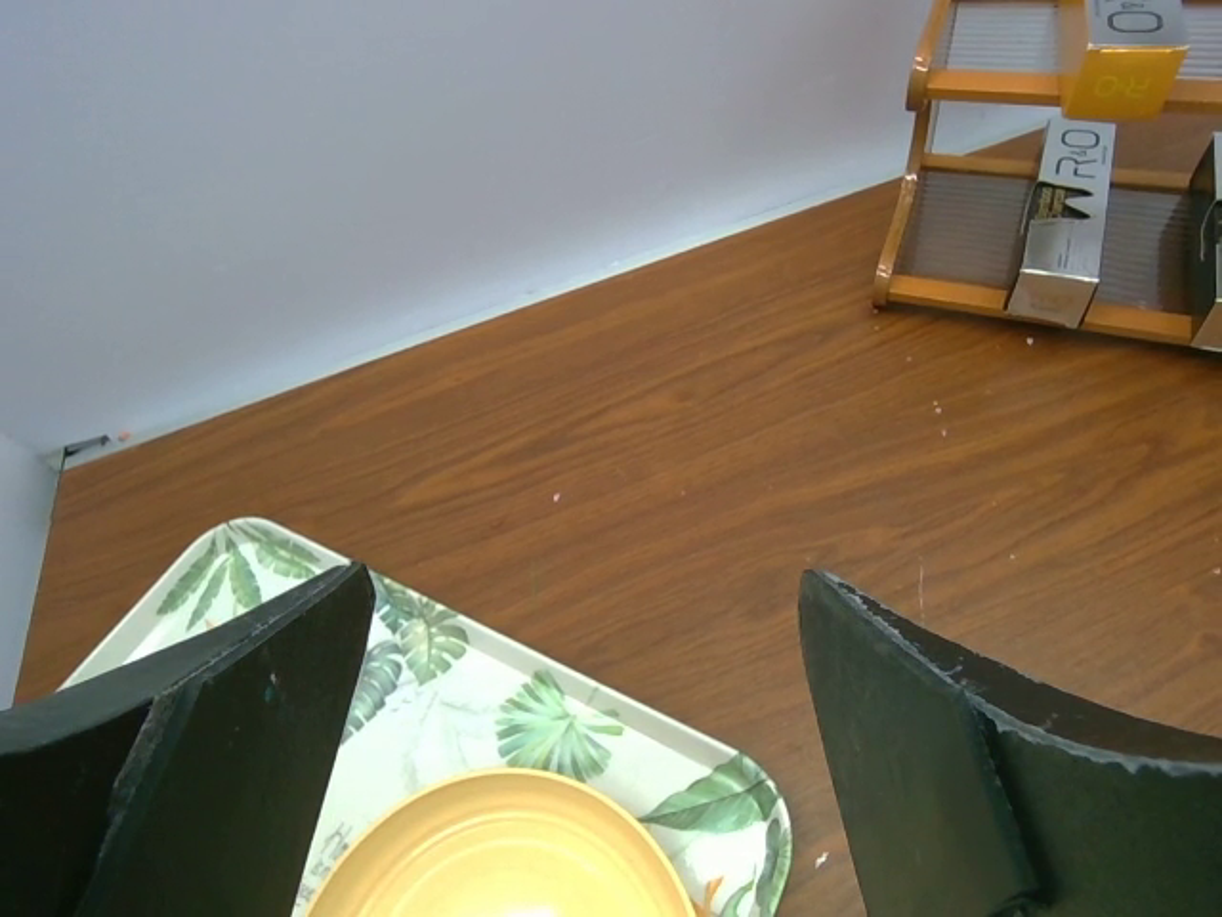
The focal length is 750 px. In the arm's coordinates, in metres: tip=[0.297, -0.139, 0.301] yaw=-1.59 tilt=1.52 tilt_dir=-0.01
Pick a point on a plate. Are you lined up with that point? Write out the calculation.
Plate: at (497, 851)
Spot straight below the gripper: (705, 867)
Error right in the image ≈ -0.103 m
Error up in the image ≈ 0.009 m
Image right, in the arm's axes = (cos(yaw), sin(yaw)) = (cos(-1.59), sin(-1.59)) = (-0.019, -1.000)
Image up, in the arm's axes = (-sin(yaw), cos(yaw)) = (1.000, -0.019)
Move = error right × image right + error up × image up = -0.103 × (-0.019, -1.000) + 0.009 × (1.000, -0.019) = (0.011, 0.103) m
Target = tip + move = (0.297, -0.139) + (0.011, 0.103) = (0.308, -0.036) m
Distance to move = √(0.011² + 0.103²) = 0.104 m
Lined up (within 0.02 m)? 0.104 ≥ 0.02, so no
